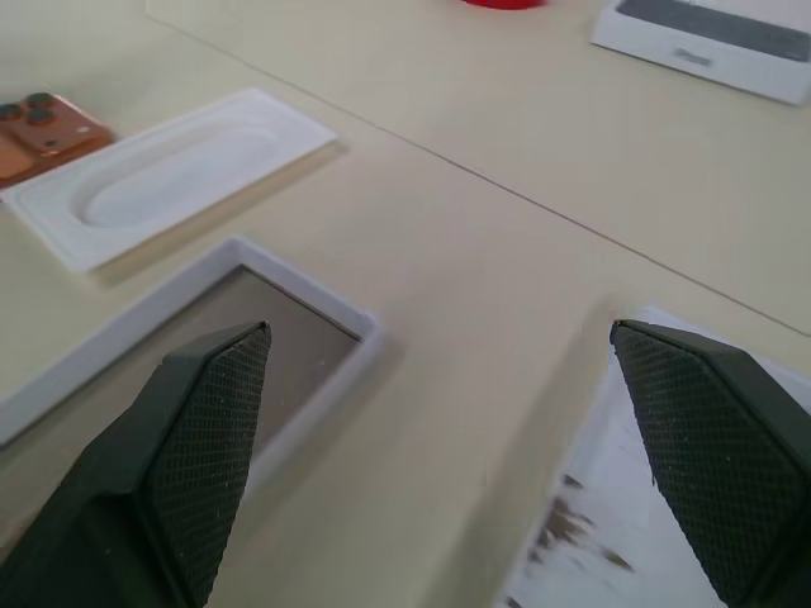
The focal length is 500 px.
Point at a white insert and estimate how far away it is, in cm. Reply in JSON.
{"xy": [108, 202], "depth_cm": 26.8}
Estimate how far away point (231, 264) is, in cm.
24.2
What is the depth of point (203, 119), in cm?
32.2
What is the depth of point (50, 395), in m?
0.185
